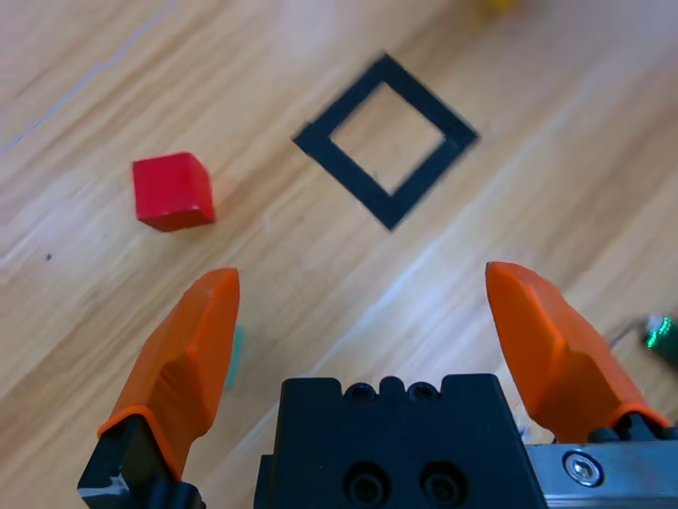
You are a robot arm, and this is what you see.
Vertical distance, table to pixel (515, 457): 8.9 inches
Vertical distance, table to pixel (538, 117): 0.0 inches
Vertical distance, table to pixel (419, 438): 8.8 inches
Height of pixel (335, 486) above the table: 9.0 inches
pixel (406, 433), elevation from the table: 8.7 inches
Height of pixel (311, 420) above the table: 8.6 inches
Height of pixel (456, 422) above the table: 8.7 inches
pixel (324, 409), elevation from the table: 8.6 inches
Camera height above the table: 11.7 inches
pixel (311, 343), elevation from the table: 0.0 inches
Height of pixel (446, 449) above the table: 8.8 inches
